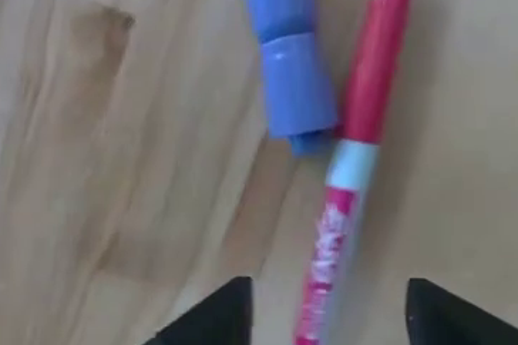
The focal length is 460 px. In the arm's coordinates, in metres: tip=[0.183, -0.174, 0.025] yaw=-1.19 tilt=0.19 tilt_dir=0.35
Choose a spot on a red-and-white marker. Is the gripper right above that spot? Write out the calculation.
Red-and-white marker: at (333, 218)
Where the gripper would land: (330, 277)
Error right in the picture: about 0.000 m
Error up in the picture: about 0.017 m
Picture right, in the arm's axes = (cos(yaw), sin(yaw)) = (cos(-1.19), sin(-1.19)) = (0.372, -0.928)
Picture up, in the arm's axes = (-sin(yaw), cos(yaw)) = (0.928, 0.372)
Move = error right * picture right + error up * picture up = 0.000 * (0.372, -0.928) + 0.017 * (0.928, 0.372) = (0.016, 0.006) m
Goal = tip + move = (0.183, -0.174) + (0.016, 0.006) = (0.199, -0.168) m
Length of the move = sqrt(0.016^2 + 0.006^2) = 0.017 m
Lined up (within 0.02 m)? 0.017 < 0.02, so yes
